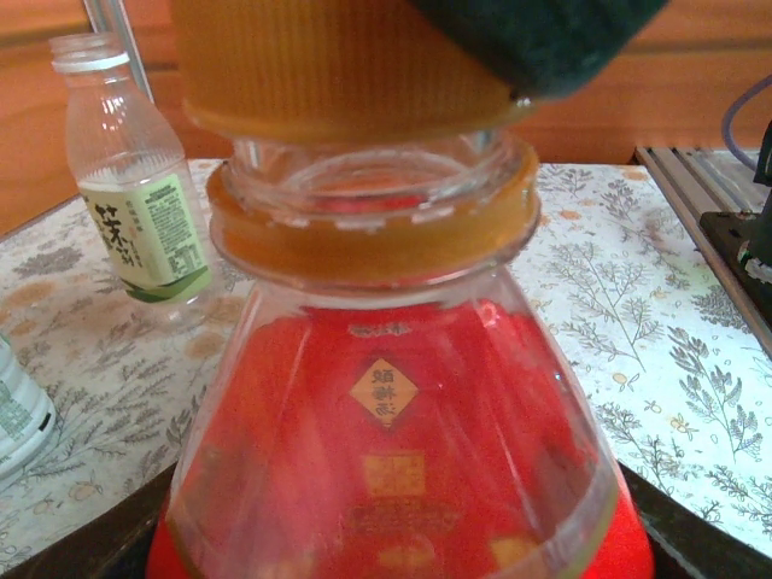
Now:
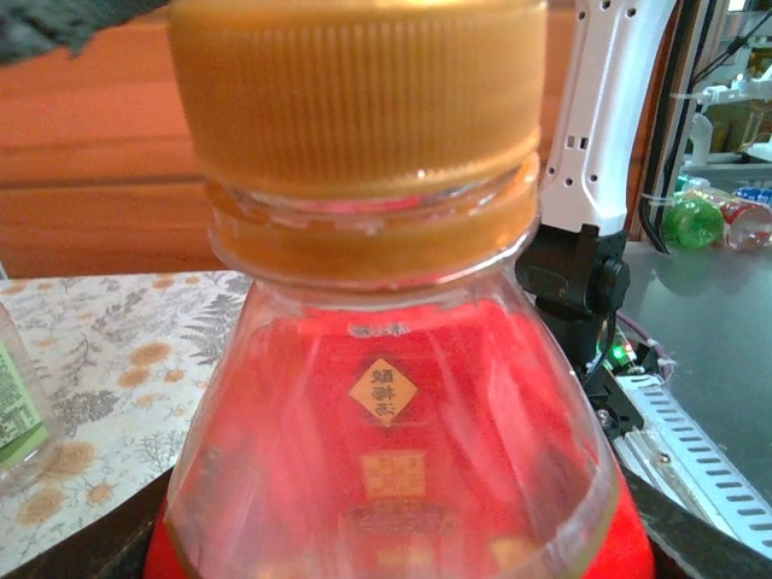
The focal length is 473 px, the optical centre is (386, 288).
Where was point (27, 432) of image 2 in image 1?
[194, 273]
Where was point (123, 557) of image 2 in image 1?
on the gripper
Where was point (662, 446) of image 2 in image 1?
out of view
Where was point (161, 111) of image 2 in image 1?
out of view
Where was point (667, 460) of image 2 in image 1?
out of view
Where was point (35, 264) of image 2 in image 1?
[196, 148]
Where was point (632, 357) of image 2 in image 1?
out of view
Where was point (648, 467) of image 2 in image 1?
out of view
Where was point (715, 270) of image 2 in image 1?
out of view
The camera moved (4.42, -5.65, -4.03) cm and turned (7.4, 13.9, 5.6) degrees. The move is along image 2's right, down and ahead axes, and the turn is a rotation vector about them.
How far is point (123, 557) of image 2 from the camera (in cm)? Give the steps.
Same point in image 1: it moves with the camera, so can't triangulate
Estimated depth ≈ 5.3 cm
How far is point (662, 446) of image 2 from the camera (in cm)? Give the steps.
Same point in image 1: out of view, so can't triangulate
Estimated depth ≈ 36.5 cm
